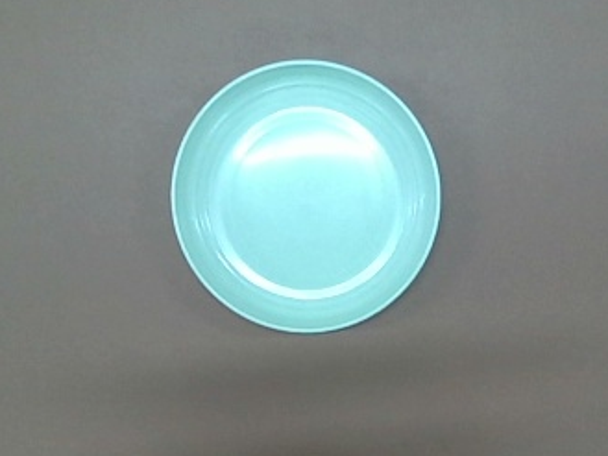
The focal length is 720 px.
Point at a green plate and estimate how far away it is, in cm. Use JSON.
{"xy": [305, 174], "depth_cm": 53.9}
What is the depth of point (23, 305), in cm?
55.8
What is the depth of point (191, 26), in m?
0.526
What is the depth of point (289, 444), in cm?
57.8
